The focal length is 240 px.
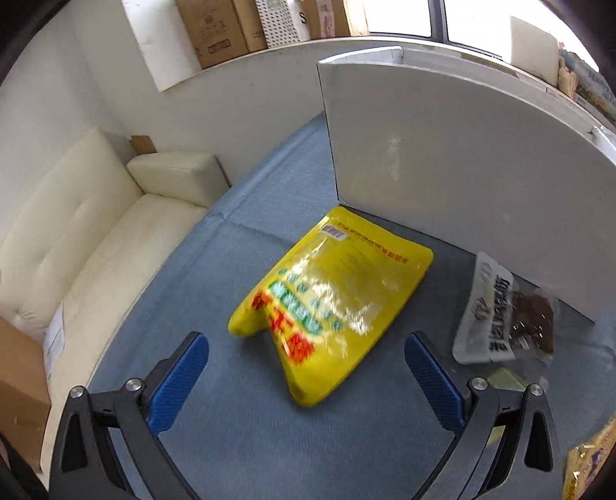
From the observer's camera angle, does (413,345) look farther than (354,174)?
No

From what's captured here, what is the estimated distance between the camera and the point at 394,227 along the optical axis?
0.559 ft

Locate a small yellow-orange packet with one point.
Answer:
(589, 465)

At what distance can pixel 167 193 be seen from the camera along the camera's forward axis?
0.780 metres

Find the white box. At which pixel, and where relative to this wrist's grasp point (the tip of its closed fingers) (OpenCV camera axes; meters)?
(443, 162), offset (0.078, -0.095, -0.022)

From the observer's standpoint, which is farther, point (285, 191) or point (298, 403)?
point (285, 191)

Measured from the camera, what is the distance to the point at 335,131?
0.136 metres

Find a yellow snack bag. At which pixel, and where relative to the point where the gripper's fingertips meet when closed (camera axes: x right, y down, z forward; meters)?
(327, 304), offset (0.012, -0.015, 0.001)

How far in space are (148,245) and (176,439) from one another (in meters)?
0.702

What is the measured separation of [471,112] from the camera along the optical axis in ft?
0.245

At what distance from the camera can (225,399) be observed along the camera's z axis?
0.406 ft

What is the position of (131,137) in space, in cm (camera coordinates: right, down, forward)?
(-80.6, -60.3, 76.7)

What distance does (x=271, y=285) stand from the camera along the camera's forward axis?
13.0 centimetres

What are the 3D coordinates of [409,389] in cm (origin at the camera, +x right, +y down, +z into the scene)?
(5.8, 6.8, 10.8)

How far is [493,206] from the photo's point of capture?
0.343ft

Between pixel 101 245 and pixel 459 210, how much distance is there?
1.138 meters

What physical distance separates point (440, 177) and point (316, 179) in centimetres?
13.2

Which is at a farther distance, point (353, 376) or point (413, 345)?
point (353, 376)

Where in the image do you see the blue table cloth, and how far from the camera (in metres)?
(239, 431), 0.111 metres

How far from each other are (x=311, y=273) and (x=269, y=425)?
94 millimetres

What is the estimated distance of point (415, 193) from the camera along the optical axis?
139 mm
